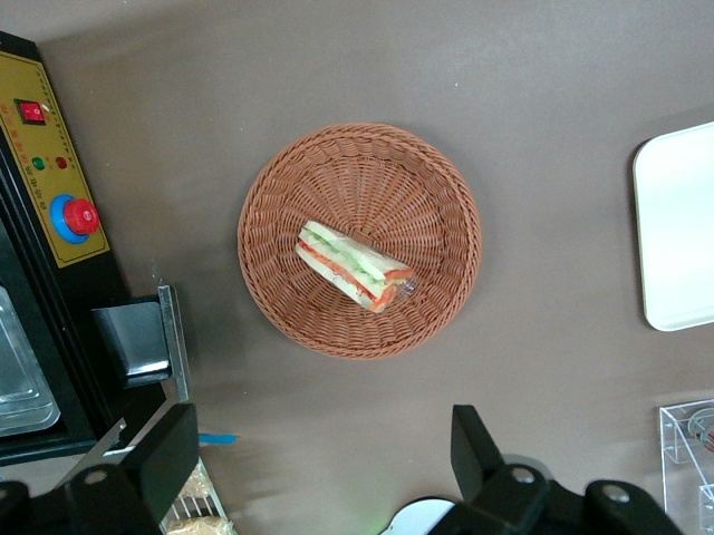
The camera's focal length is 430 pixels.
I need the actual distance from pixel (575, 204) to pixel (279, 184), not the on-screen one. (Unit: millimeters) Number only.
373
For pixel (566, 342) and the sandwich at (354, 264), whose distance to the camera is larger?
pixel (566, 342)
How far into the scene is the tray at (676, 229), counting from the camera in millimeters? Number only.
553
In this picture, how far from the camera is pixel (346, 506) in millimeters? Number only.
714
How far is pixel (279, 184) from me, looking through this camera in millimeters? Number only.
521
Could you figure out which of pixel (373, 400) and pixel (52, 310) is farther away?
pixel (373, 400)
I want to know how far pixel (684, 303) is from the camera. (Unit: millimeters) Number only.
583
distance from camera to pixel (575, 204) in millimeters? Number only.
550
